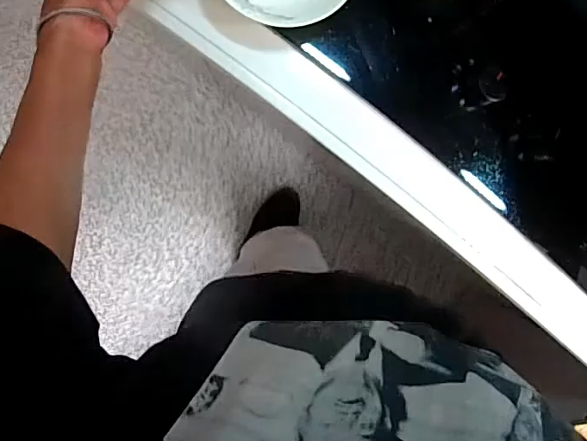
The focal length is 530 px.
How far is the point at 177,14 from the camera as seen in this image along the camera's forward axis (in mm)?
527

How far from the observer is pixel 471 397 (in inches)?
10.58

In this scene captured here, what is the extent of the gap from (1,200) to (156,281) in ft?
3.402

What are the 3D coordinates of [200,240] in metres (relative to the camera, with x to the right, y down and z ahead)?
(-0.241, 0.054, 1.361)

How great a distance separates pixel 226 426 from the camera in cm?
22.4

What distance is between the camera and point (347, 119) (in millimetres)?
549

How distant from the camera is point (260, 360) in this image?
0.274 metres

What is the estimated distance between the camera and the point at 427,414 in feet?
0.842

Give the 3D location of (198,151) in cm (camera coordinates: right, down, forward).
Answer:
(-24.2, -17.7, 133.5)

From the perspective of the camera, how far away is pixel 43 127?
375 millimetres

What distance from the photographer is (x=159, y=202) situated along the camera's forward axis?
1.344 m

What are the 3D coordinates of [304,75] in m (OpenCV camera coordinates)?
(0.013, -0.151, 0.542)

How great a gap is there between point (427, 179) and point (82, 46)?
36.9 cm

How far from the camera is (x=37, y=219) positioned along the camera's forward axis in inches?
13.81

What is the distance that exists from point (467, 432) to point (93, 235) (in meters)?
1.252
